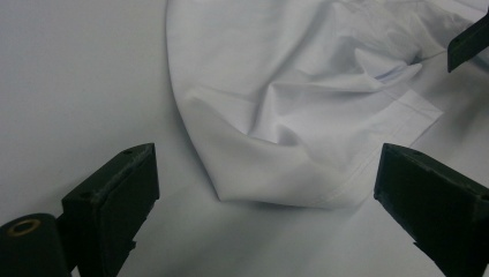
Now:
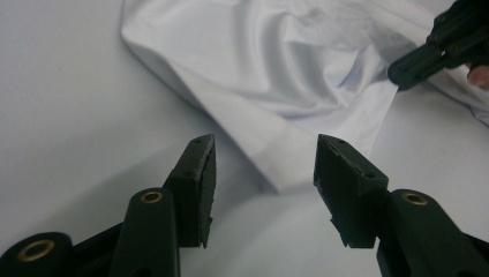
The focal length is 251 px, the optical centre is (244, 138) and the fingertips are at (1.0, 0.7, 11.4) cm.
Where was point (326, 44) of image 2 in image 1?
[375, 30]
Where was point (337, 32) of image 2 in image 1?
[386, 17]
